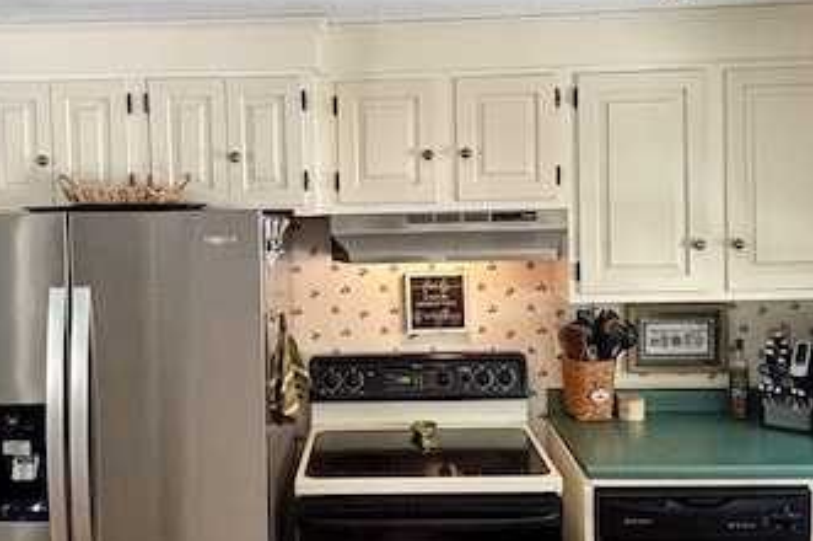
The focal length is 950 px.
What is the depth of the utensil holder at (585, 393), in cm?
324.6
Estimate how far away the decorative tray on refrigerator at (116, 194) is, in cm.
272.3
